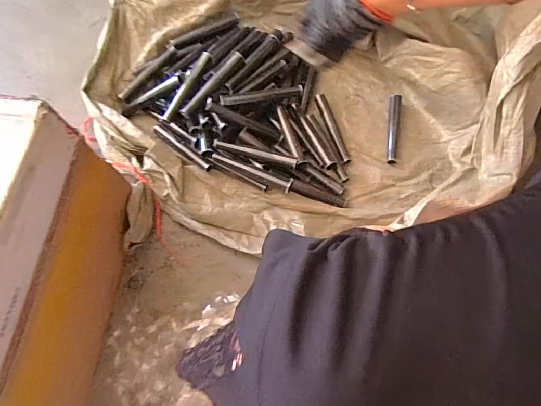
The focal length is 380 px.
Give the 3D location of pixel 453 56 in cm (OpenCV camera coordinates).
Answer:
(31.9, -25.4, 66.8)

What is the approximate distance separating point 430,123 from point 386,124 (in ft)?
0.297

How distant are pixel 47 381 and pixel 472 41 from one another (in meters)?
0.957

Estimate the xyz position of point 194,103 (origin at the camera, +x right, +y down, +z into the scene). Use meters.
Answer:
(-0.135, -0.176, 0.686)

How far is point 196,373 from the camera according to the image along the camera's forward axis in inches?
8.75

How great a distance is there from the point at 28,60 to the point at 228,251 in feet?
1.973

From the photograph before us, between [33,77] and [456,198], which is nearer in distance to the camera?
[456,198]

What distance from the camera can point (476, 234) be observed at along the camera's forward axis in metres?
0.226

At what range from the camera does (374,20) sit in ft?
1.519

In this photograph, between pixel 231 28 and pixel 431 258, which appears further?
pixel 231 28

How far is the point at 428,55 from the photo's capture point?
0.694 metres

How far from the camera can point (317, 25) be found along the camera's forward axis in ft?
1.599

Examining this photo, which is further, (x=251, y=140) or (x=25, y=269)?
(x=251, y=140)

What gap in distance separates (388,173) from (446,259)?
0.511 meters

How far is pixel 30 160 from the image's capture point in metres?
0.424

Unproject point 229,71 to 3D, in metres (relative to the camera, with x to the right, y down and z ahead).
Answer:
(-0.074, -0.238, 0.697)

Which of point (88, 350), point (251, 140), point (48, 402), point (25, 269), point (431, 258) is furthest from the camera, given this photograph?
point (251, 140)

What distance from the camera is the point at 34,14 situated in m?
0.889

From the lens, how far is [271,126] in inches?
28.45

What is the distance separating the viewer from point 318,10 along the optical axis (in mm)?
479

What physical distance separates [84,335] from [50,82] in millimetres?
537

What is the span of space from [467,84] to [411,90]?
11.1 cm

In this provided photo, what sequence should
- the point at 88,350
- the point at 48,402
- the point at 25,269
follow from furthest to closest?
the point at 88,350 → the point at 48,402 → the point at 25,269
